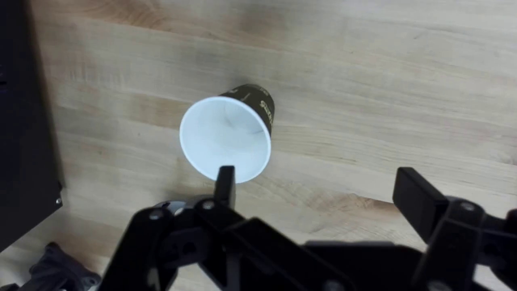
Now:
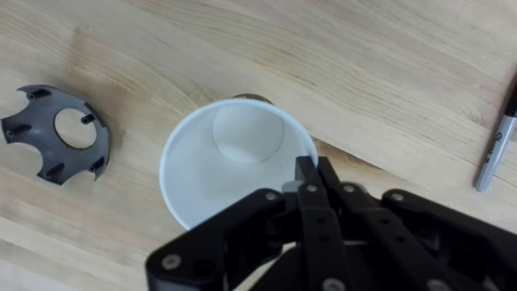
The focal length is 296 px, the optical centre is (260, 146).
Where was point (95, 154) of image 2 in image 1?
hidden
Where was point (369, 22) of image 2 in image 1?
[387, 110]
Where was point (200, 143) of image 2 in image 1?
hidden
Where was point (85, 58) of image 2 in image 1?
[186, 175]
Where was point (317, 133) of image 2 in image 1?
[367, 194]
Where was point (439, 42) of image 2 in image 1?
[452, 112]
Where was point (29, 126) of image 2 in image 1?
hidden
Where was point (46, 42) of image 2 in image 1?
[160, 170]
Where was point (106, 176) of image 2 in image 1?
hidden
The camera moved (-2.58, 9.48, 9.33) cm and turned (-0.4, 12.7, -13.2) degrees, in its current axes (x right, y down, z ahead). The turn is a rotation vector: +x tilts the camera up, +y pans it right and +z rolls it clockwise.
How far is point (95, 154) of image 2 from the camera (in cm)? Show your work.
Match in image 1: hidden, so can't triangulate
Depth ≈ 34.5 cm
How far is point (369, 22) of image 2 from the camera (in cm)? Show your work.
Match in image 1: (387, 110)
Lens distortion: small
With the camera's turn undone = (387, 110) rotated by (0.4, -12.7, 13.2) degrees = (320, 131)
Shift in y = 131 - 22 = 109 px
Pixels from centre = 131 - 146 = -15 px
Depth = (focal length · move down - pixels from centre · move ahead) / shift = (296 · 9.48 - (-15) · 9.33) / 109 = (2806.08 - (-139.95)) / 109 = 2946.03 / 109 = 27.0 cm
